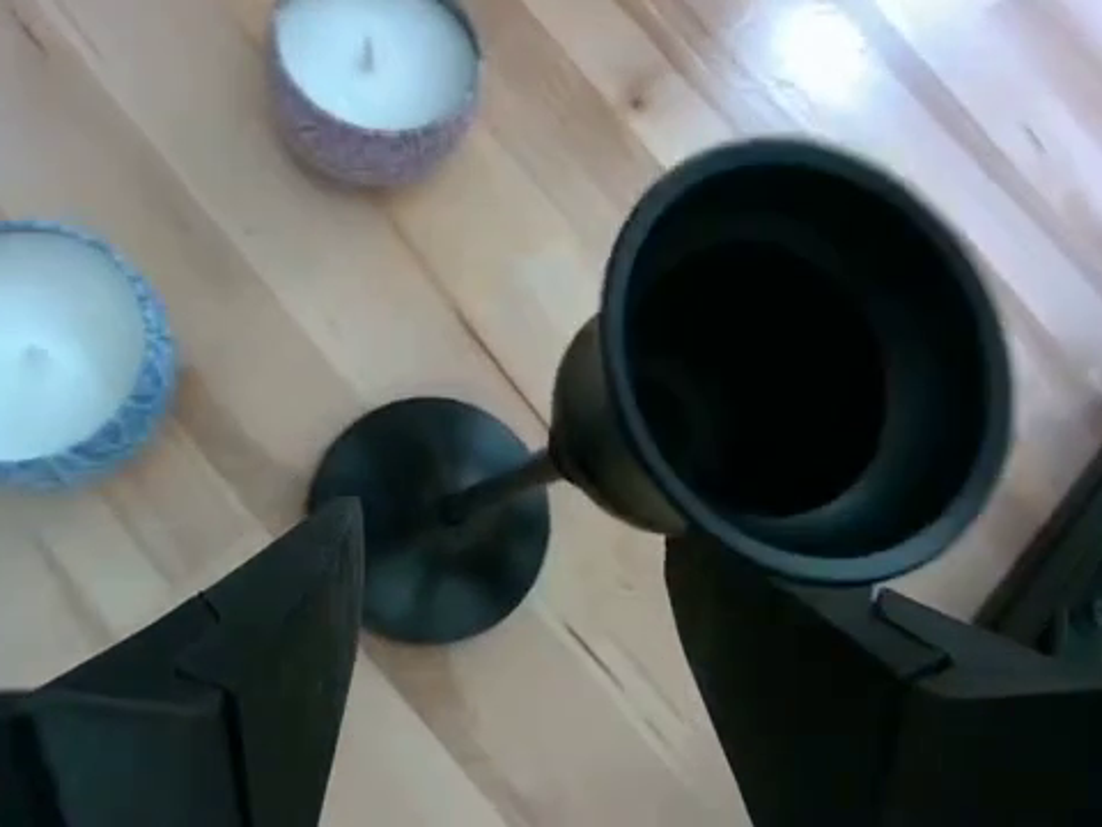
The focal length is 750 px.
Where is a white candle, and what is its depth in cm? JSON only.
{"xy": [379, 58], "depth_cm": 20.8}
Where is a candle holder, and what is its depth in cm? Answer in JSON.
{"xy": [58, 469], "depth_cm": 16.9}
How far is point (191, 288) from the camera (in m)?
0.213
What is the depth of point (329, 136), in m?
0.203
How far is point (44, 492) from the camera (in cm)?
19.3
